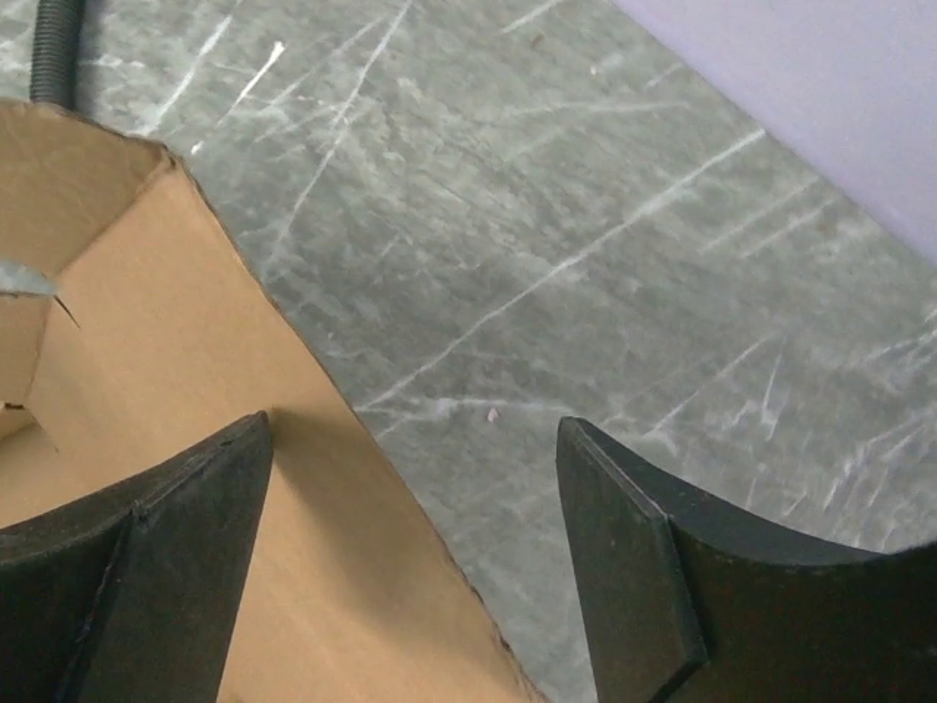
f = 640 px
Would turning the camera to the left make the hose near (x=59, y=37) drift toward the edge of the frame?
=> No.
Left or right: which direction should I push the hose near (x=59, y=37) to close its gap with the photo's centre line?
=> Right.
